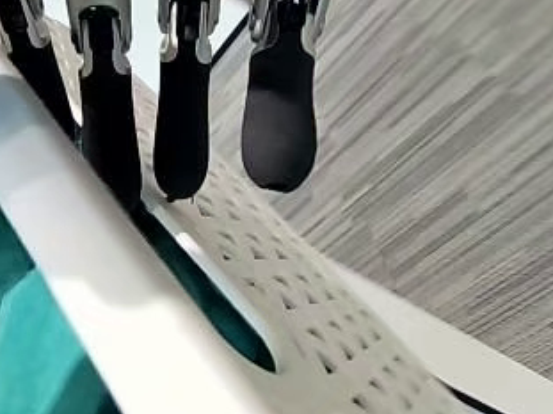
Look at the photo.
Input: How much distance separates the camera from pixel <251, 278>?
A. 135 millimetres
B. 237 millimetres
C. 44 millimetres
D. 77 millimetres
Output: A
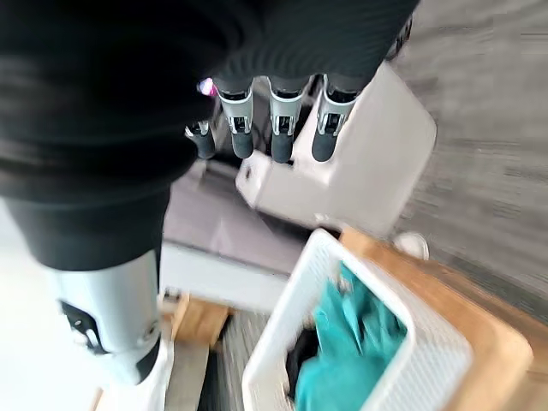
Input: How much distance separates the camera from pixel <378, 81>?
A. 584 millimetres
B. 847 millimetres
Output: B
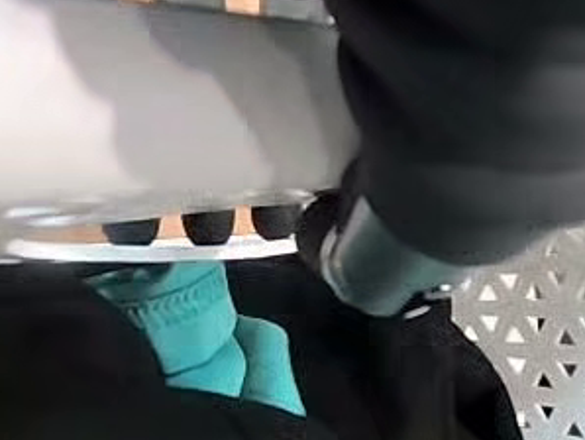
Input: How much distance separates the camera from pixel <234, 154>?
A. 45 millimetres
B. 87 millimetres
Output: B
